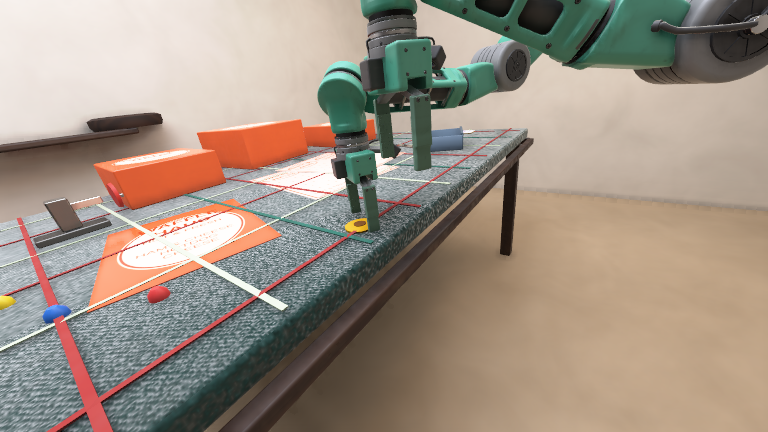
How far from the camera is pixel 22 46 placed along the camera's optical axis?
1176 mm

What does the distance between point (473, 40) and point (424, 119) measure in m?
2.588

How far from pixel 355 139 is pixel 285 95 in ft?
6.650

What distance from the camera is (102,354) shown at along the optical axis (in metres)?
0.331

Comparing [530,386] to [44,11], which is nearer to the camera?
[530,386]

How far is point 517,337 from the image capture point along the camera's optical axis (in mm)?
1149

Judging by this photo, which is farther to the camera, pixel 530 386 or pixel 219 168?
pixel 219 168

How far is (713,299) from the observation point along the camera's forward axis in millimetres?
1211

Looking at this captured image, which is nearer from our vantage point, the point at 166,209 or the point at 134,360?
the point at 134,360

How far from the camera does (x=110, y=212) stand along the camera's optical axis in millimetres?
875

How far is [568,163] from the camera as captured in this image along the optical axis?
2.340 metres

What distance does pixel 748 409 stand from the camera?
82.7 cm

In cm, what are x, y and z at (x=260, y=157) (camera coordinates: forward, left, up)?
(127.9, 57.3, 27.1)

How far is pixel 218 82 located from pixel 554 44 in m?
2.069

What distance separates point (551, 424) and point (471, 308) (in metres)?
0.525

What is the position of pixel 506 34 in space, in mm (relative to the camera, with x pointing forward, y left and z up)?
(323, -144, 213)

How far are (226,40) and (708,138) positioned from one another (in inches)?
127.93

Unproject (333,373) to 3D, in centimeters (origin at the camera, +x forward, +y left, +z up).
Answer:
(109.6, 20.1, -62.6)

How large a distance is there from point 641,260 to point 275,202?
6.174ft

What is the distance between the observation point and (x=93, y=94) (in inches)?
53.59

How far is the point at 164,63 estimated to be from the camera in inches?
61.56

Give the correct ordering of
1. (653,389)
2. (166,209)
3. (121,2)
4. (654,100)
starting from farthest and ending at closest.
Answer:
(654,100) → (121,2) → (653,389) → (166,209)

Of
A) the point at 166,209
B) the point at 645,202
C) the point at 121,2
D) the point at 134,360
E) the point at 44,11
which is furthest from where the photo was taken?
the point at 645,202
